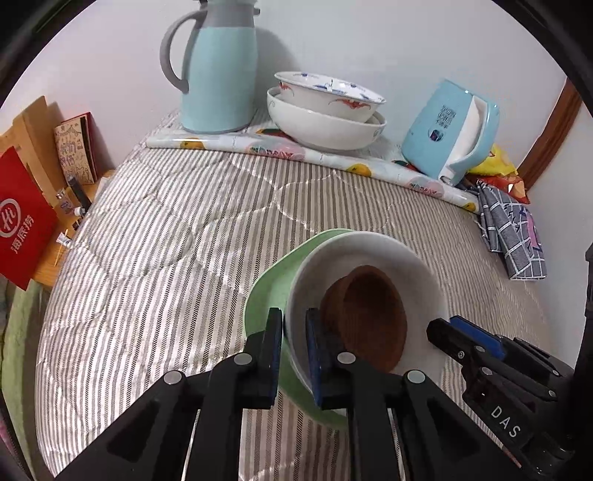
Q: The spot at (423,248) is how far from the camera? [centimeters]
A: 26.8
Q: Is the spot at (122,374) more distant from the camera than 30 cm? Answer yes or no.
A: No
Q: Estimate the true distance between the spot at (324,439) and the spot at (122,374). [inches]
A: 7.0
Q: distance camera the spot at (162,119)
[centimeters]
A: 33.4
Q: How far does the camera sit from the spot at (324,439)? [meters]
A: 0.139
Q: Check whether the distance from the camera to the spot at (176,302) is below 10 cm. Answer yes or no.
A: No
